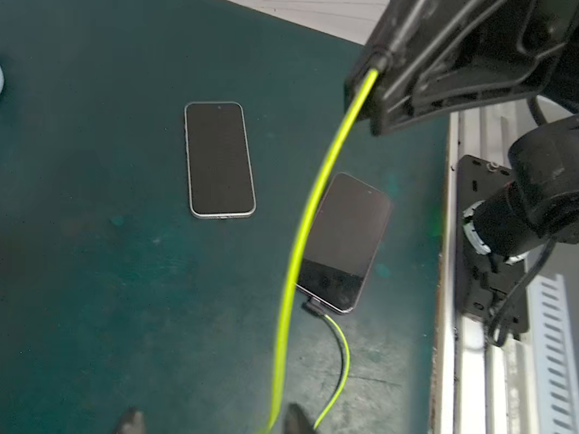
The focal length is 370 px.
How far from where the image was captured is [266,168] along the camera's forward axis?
0.43m

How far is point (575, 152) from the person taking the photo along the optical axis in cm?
35.4

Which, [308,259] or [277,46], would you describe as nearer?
[308,259]

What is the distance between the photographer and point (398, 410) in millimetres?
354

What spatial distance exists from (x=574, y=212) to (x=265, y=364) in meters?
0.28

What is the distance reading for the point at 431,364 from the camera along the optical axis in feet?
1.26

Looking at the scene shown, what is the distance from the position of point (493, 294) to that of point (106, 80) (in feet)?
1.61

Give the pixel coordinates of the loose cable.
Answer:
[288, 302]

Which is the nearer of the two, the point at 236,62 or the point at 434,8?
the point at 434,8

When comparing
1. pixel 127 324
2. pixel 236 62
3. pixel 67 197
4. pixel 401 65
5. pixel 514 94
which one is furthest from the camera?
pixel 236 62

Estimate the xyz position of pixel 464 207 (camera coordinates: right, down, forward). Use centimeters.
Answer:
(19.3, -1.1, 47.7)

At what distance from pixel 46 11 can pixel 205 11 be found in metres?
0.22

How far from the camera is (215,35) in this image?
0.51 metres

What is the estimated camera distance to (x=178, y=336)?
0.32 meters

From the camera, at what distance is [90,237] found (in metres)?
0.34

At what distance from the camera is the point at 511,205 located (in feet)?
1.33

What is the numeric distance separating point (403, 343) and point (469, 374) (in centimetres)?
6.5

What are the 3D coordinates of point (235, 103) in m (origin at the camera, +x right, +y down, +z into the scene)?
(-0.071, -0.135, 0.463)
